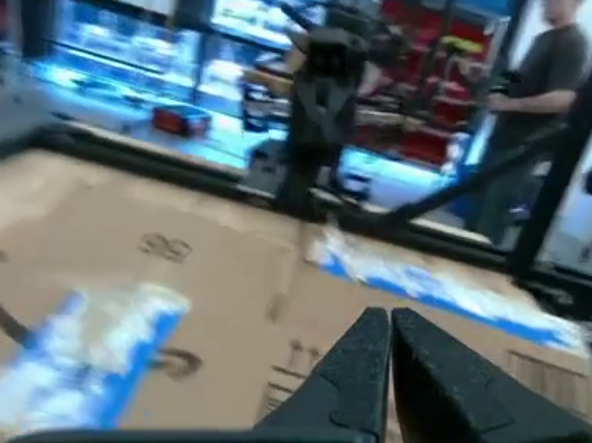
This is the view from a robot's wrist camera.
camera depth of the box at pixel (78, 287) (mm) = 450
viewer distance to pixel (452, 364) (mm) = 74
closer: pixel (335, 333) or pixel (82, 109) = pixel (335, 333)
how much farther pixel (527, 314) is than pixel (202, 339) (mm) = 211
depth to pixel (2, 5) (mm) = 3950
